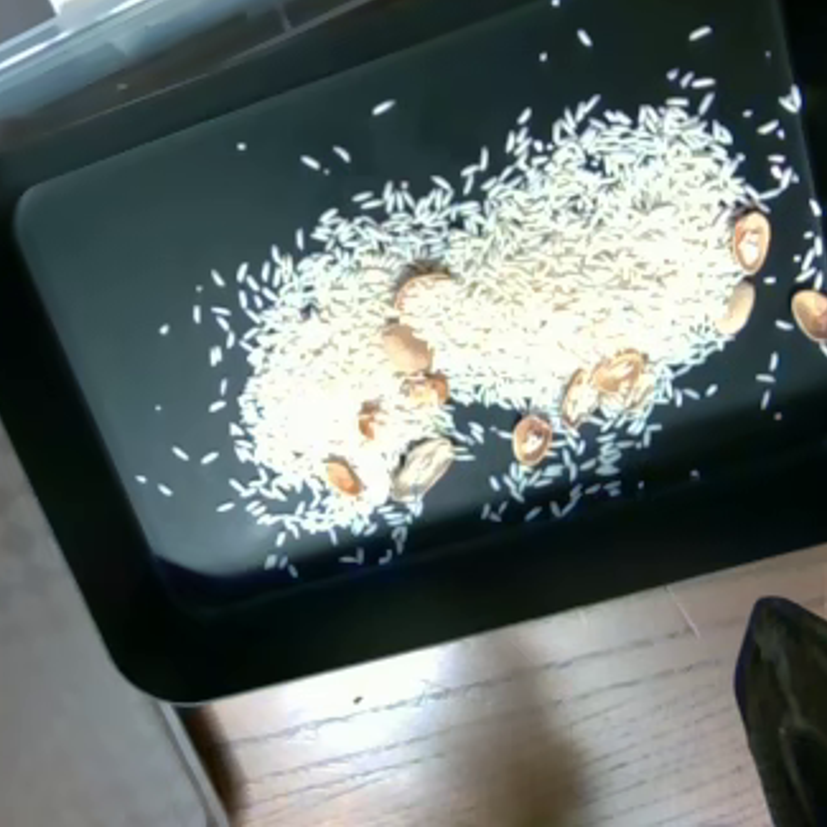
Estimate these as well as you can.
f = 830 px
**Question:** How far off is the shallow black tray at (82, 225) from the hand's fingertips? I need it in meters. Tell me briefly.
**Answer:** Approximately 0.213 meters.

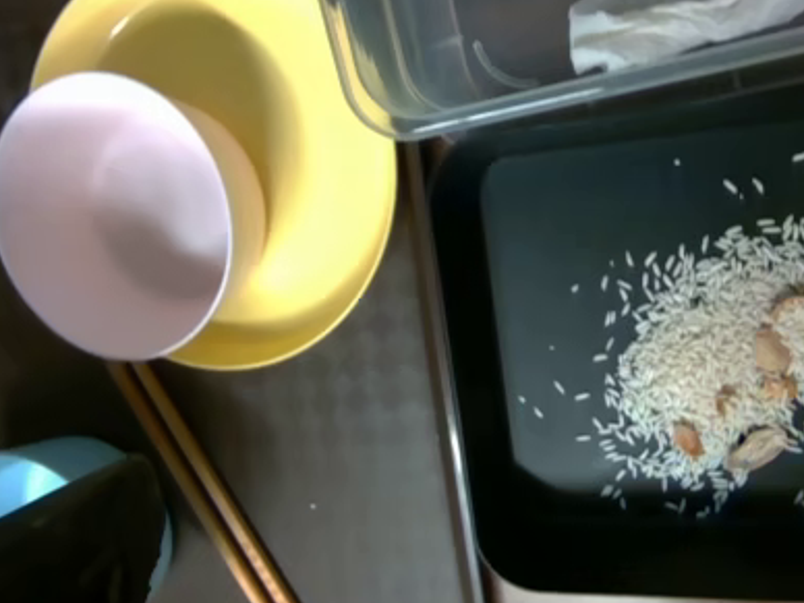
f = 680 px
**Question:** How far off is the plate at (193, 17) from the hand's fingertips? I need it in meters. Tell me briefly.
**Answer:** Approximately 0.289 meters.

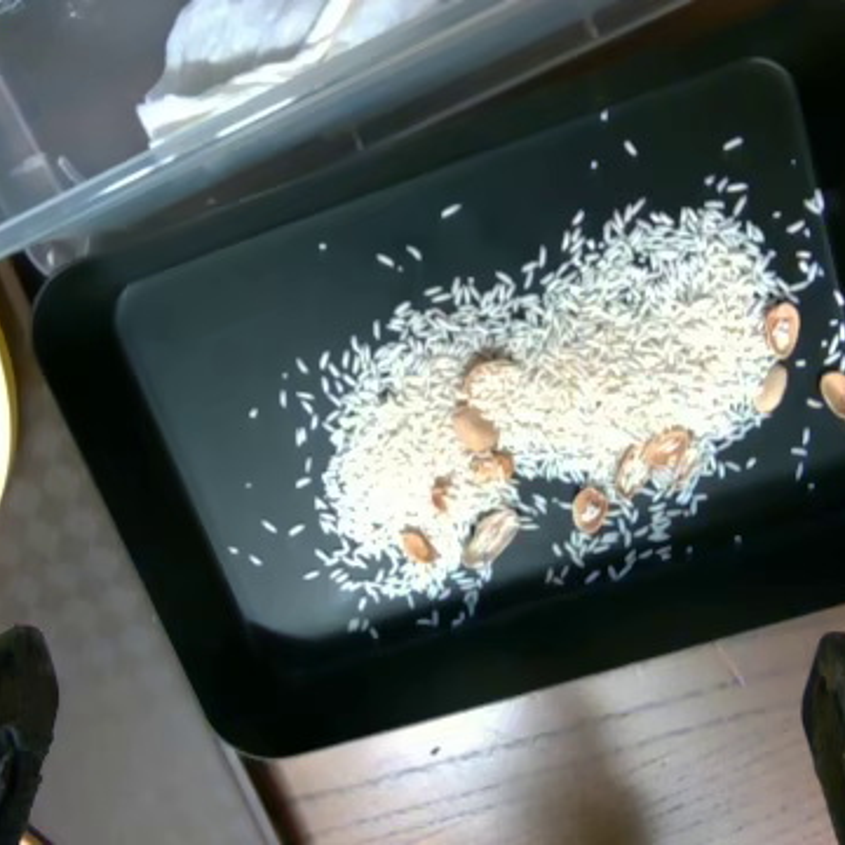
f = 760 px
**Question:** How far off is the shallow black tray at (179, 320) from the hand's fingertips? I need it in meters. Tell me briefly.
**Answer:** Approximately 0.214 meters.

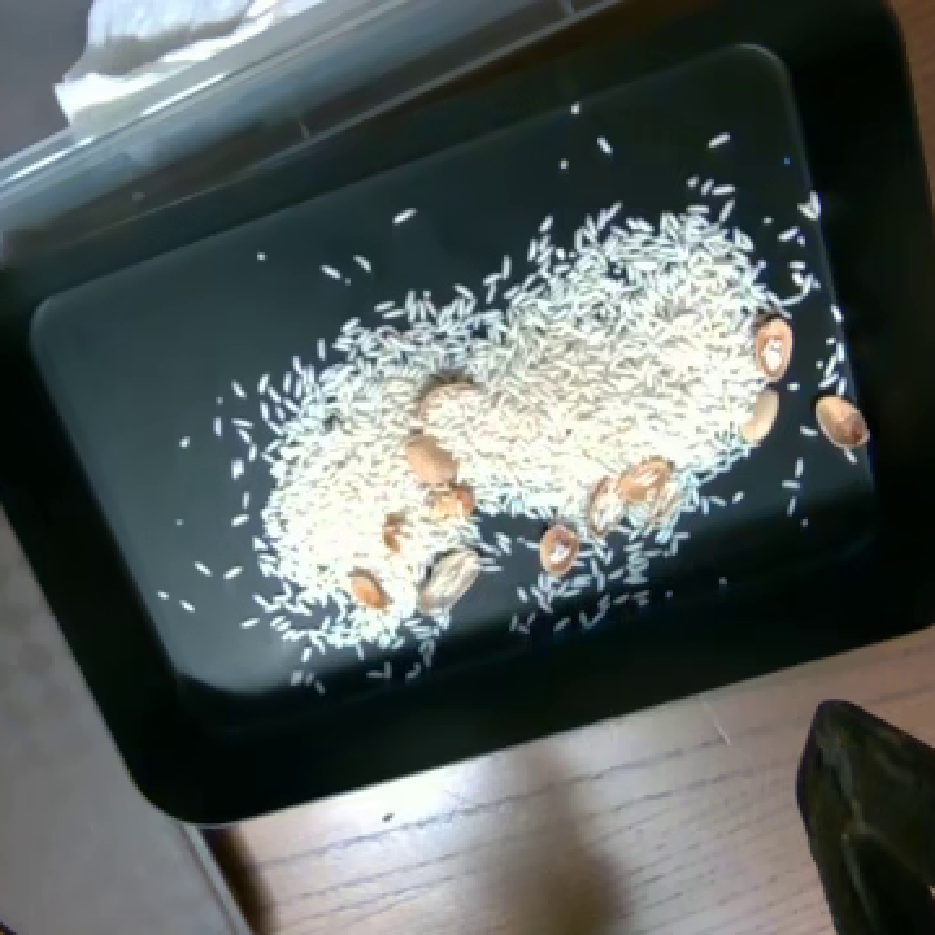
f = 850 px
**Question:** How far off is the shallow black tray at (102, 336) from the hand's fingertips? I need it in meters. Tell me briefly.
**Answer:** Approximately 0.214 meters.

